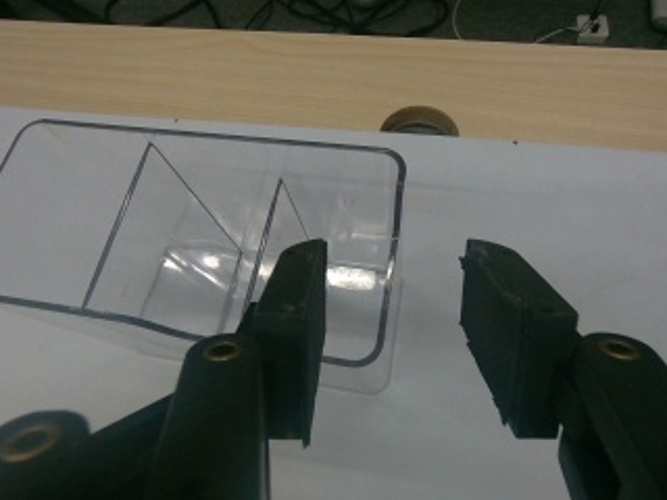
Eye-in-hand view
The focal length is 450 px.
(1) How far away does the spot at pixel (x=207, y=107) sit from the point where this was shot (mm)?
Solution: 310
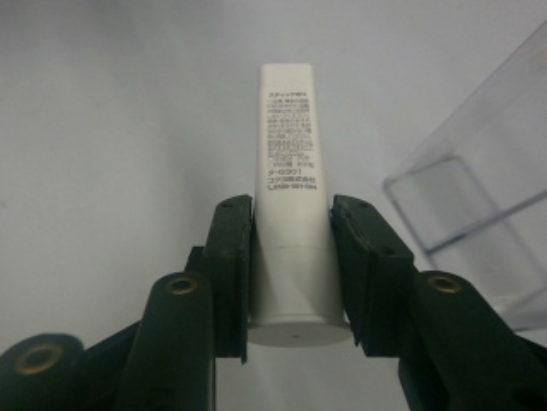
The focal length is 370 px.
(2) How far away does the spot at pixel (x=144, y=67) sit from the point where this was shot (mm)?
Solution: 195
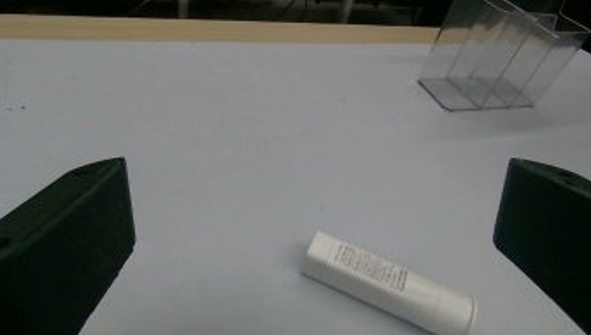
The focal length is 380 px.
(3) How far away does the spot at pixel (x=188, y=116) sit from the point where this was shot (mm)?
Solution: 303
